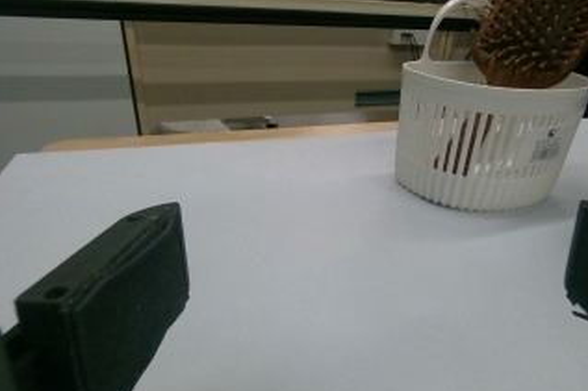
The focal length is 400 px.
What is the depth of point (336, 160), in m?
0.407
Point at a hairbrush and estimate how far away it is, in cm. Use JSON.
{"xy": [551, 8], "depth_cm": 29.8}
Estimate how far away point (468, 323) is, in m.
0.214
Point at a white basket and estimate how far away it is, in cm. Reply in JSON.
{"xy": [486, 136], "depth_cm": 29.2}
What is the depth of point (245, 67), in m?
1.399
